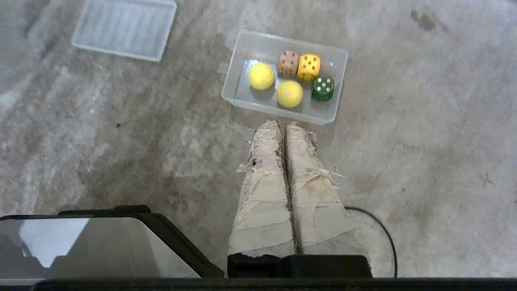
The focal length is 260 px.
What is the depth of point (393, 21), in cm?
68.5
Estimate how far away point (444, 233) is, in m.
0.600
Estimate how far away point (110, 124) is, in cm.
69.0
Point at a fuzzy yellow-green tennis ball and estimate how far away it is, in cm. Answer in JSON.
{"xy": [261, 74], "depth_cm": 62.0}
